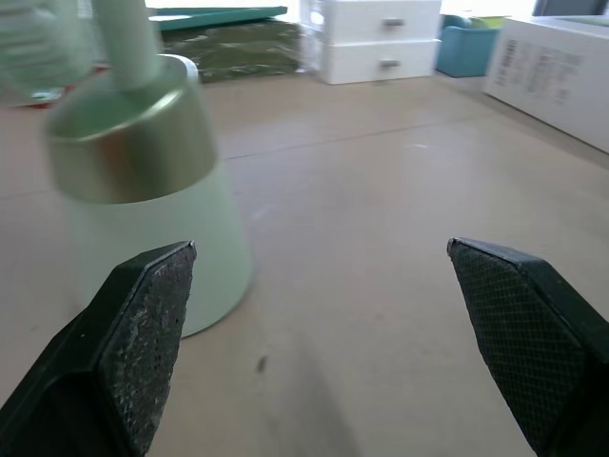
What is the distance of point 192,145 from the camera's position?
0.137 m

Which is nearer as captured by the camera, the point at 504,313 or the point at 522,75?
the point at 504,313

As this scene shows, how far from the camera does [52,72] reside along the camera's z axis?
1.289ft

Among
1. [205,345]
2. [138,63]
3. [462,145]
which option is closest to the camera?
[138,63]

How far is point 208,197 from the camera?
148 mm

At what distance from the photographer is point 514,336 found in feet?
0.242

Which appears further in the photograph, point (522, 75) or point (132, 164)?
point (522, 75)

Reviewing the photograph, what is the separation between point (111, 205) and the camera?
135 mm

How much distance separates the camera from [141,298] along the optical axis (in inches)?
2.69

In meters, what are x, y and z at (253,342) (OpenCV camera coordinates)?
(-0.023, 0.049, 0.161)

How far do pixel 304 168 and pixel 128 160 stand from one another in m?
0.182

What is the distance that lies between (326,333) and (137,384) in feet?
0.359

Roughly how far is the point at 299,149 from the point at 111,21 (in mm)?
217

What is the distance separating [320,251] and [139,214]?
0.104m

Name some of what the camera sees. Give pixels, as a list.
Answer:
- satin metal band (128, 150)

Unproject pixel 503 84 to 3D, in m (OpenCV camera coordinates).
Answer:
(0.231, -0.169, 0.438)

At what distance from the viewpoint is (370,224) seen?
23.6cm

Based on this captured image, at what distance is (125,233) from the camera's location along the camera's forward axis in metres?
0.139
